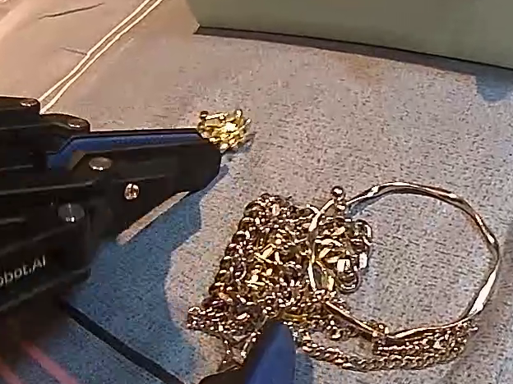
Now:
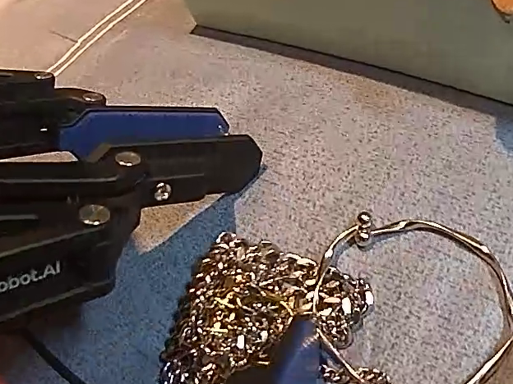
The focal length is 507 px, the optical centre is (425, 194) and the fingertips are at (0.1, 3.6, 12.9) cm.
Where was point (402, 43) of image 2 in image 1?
[386, 21]
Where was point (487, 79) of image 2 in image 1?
[464, 43]
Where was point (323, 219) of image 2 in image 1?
[326, 171]
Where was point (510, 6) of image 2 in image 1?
out of view
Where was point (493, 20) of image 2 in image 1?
out of view
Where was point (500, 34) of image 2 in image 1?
[470, 0]
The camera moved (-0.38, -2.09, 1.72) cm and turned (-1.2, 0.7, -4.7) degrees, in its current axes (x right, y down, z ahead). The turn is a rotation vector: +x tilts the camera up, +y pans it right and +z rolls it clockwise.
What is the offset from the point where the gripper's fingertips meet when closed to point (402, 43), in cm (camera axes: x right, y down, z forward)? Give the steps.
Same point in image 1: (386, 21)
Lens distortion: too large to triangulate
Estimated depth: about 17.1 cm
Right of the camera = (x - centre x) * depth / focal length = (402 - 425) * 17.1 / 507 = -0.8 cm
Down from the camera = (y - centre y) * depth / focal length = (43 - 194) * 17.1 / 507 = -5.1 cm
Offset = (right, down, depth) - fingertips = (-0.8, -5.1, 17.1) - (0.1, 3.6, 12.9) = (-0.9, -8.7, 4.2) cm
Between the fingers? no
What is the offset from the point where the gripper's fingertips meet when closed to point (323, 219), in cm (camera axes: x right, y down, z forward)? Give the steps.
Same point in image 1: (326, 171)
Lens distortion: small
Without the rotation = (326, 171) rotated by (1.2, -0.7, 4.7) degrees = (322, 152)
Shift in y = 152 - 219 = -67 px
Pixels from centre = 152 - 194 = -42 px
Depth = (focal length * move down - pixels from centre * move ahead) / shift = (507 * (-2.09) - (-42) * 1.72) / (-67) = (-1059.63 - (-72.24)) / (-67) = -987.39 / (-67) = 14.7 cm
Right of the camera = (x - centre x) * depth / focal length = (323 - 425) * 14.7 / 507 = -3.0 cm
Down from the camera = (y - centre y) * depth / focal length = (219 - 194) * 14.7 / 507 = 0.7 cm
Offset = (right, down, depth) - fingertips = (-3.0, 0.7, 14.7) - (0.1, 3.6, 12.9) = (-3.1, -2.9, 1.8) cm
Between the fingers? no
